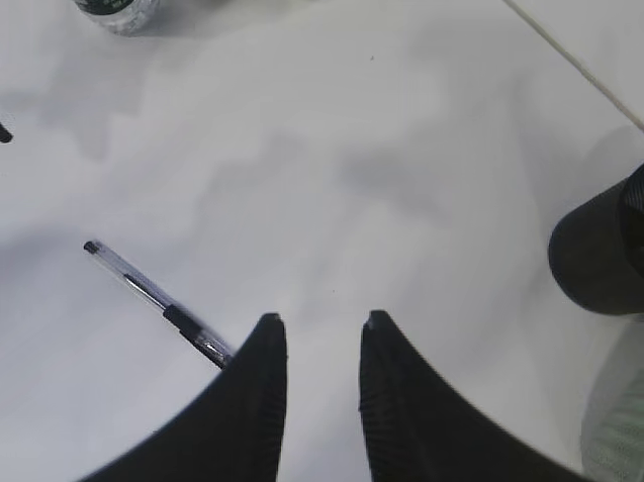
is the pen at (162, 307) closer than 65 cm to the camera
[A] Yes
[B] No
A

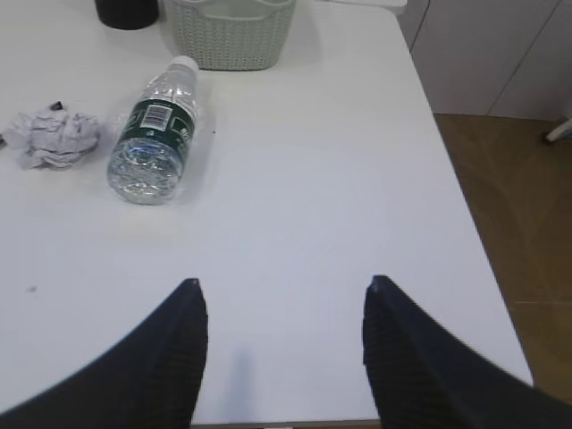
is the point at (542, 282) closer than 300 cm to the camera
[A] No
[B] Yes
B

